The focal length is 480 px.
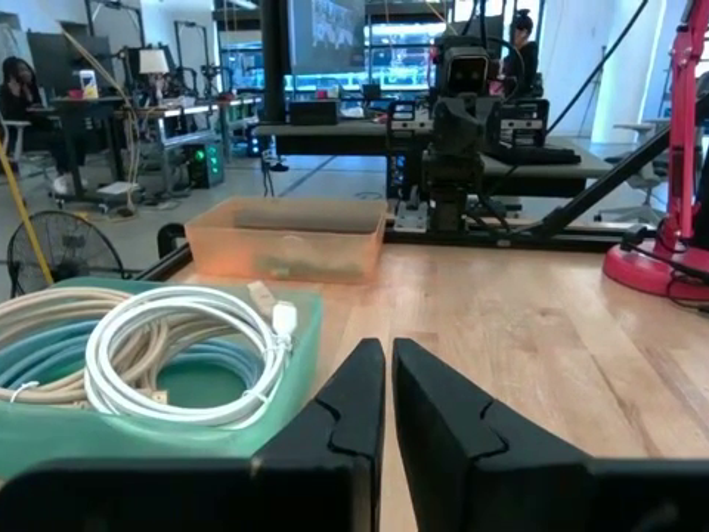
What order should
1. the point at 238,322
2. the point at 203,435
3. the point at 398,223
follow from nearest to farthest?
the point at 203,435 < the point at 238,322 < the point at 398,223

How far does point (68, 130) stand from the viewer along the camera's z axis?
12.500ft

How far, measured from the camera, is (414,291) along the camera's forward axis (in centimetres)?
58.8

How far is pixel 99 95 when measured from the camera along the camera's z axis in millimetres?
4100

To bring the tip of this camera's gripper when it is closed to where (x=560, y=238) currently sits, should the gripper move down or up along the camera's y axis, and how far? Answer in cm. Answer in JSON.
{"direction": "up", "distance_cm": 6.1}

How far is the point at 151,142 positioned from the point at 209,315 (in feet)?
14.394

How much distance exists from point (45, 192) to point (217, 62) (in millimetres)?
2043

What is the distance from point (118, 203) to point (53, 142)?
2.520ft

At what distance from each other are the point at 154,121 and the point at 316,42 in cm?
351.5

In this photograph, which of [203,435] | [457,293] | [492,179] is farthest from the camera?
[492,179]

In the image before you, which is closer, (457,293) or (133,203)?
(457,293)

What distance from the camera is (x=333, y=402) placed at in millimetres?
73

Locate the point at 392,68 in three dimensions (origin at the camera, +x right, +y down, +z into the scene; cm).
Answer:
(32.3, -171.3, 418.0)

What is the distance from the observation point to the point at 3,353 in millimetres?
339

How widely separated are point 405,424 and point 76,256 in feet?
8.243

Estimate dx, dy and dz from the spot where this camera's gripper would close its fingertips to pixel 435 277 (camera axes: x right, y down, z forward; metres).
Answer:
(0.098, -0.006, 0.519)

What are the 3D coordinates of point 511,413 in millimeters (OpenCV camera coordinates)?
(23, 22, 71)

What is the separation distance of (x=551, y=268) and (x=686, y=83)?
278 millimetres

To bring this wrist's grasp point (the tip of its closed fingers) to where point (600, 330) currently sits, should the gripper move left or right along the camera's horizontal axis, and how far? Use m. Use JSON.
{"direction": "right", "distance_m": 0.245}

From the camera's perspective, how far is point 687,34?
1.985ft

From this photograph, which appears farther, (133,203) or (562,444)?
(133,203)

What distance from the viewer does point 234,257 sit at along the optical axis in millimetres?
623

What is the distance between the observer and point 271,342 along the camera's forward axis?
35.6 cm

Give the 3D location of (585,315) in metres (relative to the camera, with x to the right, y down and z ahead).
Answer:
(0.252, 0.054, 0.528)

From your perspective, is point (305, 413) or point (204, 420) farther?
point (204, 420)

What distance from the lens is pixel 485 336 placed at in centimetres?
48.5

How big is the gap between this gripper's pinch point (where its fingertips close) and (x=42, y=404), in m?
0.276
